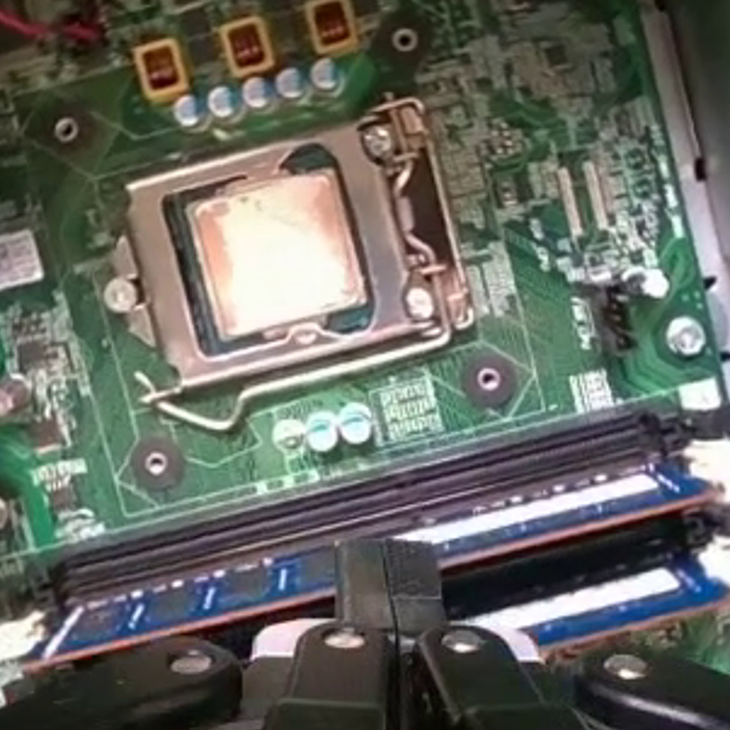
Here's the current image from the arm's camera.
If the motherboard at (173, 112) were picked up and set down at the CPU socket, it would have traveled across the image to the right.
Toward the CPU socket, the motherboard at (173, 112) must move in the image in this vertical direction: down.
